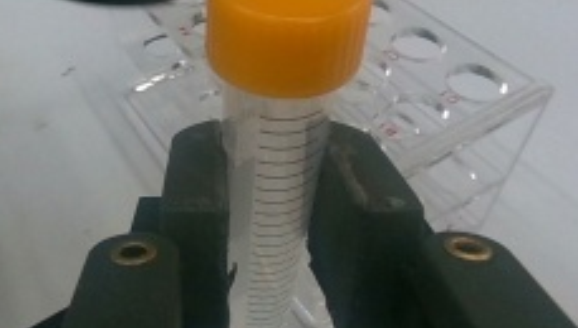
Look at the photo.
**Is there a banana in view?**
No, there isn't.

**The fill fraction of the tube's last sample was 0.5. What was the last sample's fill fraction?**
0.5

**The spot at [49, 288] to the orange cap at [289, 16], how far? Tell me briefly.**
6.7 inches

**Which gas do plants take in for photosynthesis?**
Carbon dioxide

**Seen from the camera, which is farther off, the spot at [291, 228] or the spot at [31, 276]? Tell me briefly.**
It's the spot at [31, 276].

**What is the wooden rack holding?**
The rack is clear plastic, not wooden, and looks empty.

**the depth at the orange cap at [289, 16]? Tell me briefly.**
I'd say 2.3 inches.

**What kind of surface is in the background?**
A plain whitish surface

